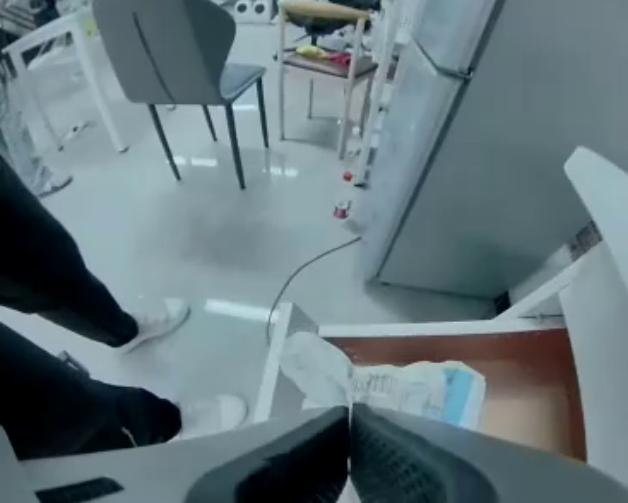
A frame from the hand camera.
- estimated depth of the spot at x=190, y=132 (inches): 61.5
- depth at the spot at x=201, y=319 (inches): 35.4
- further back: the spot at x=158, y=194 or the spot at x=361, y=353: spot at x=158, y=194
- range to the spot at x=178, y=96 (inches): 32.9
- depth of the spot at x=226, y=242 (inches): 42.9
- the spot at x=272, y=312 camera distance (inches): 36.5
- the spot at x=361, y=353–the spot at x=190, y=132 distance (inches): 70.0
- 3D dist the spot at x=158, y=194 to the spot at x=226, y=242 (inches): 20.5
